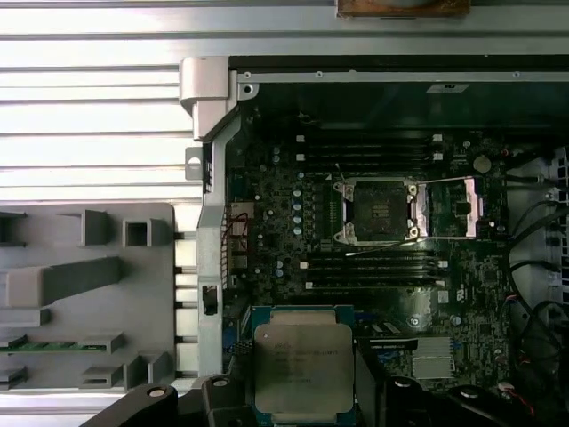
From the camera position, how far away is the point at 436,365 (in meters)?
0.378

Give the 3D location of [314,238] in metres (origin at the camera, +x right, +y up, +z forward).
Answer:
(0.034, -0.024, 0.385)

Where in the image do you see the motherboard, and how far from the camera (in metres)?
[284,205], 0.389 metres

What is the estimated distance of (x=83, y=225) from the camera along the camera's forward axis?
36.6 centimetres

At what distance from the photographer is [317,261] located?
38.5cm

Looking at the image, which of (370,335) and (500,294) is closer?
(370,335)

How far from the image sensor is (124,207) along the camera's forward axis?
0.405m

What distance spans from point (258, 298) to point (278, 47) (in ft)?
0.964

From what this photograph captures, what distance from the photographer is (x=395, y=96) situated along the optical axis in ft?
0.956

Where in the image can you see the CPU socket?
(378,211)

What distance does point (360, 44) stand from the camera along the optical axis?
1.377 ft

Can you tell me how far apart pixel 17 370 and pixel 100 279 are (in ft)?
0.504

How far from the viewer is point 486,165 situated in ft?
1.266

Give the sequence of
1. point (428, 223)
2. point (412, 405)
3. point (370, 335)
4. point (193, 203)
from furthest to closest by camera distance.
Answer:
point (193, 203), point (428, 223), point (370, 335), point (412, 405)

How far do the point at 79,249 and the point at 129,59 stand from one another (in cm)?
23.2

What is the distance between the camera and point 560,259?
393mm

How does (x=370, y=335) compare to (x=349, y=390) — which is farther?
(x=370, y=335)

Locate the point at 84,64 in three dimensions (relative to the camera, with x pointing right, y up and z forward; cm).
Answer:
(-23.7, 18.3, 41.9)

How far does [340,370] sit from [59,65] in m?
0.469
